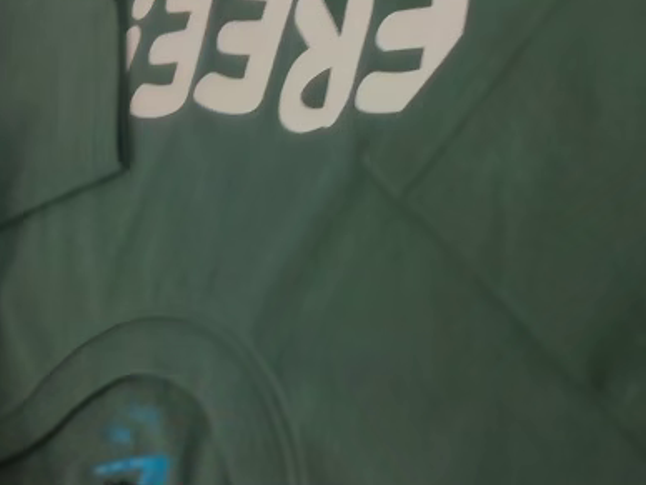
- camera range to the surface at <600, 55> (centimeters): 25.0
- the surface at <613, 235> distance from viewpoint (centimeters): 23.3
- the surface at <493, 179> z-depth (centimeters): 26.2
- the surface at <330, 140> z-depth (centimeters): 30.9
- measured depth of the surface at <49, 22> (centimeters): 44.9
